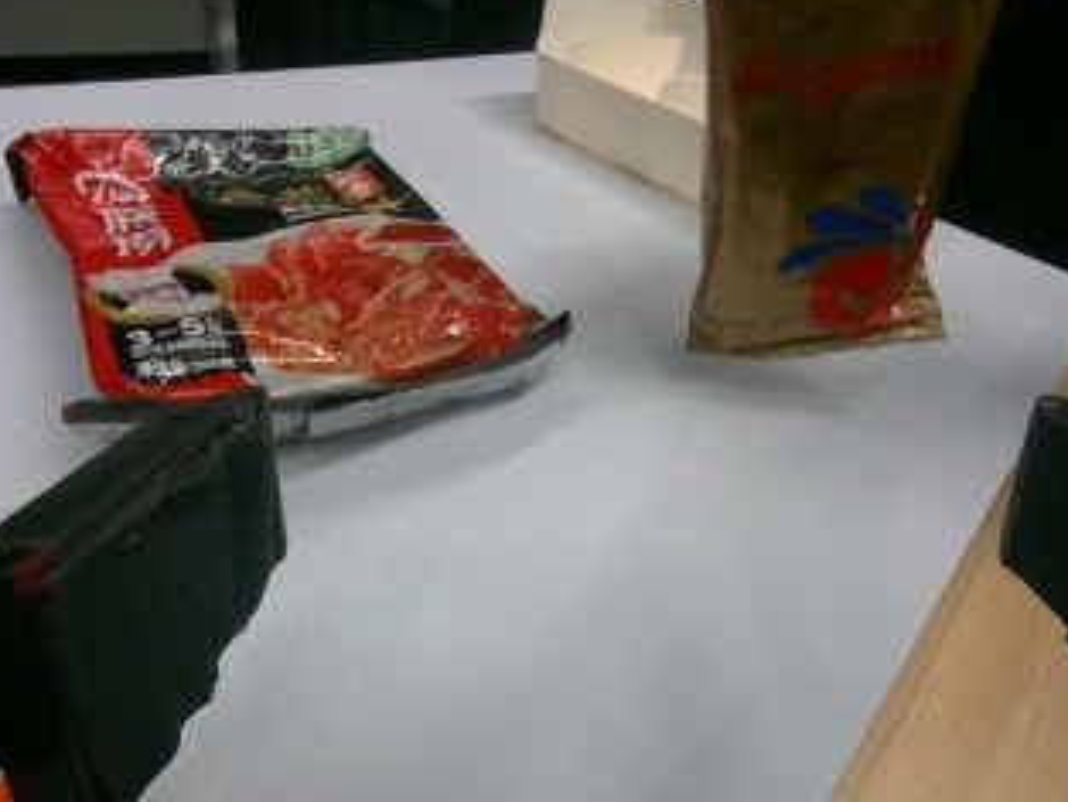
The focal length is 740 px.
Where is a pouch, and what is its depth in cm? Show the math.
Pixel: (830, 172)
Edges: (706, 162), (948, 174)
Size in pixels = sqrt((948 - 706)^2 + (174 - 162)^2) = 242 px
Physical size: about 8.0 cm
Depth = focal length * physical size / size in pixels = 740 * 8.0 / 242 = 24.5 cm
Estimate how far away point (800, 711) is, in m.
0.193
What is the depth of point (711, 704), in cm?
18.9
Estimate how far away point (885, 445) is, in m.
0.297
